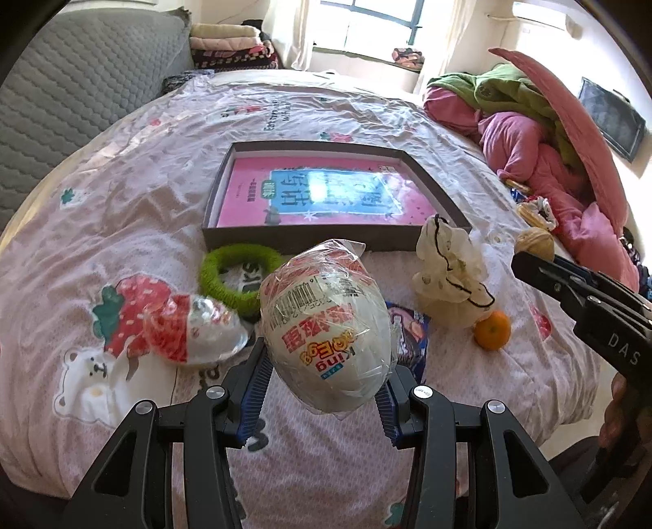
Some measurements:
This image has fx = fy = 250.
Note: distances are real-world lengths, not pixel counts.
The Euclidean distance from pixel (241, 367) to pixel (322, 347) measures 3.6 cm.
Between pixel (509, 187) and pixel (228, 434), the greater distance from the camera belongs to pixel (509, 187).
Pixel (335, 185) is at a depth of 33.4 cm.
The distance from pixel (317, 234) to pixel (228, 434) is 19.5 cm.
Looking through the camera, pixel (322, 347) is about 7.7 cm away.
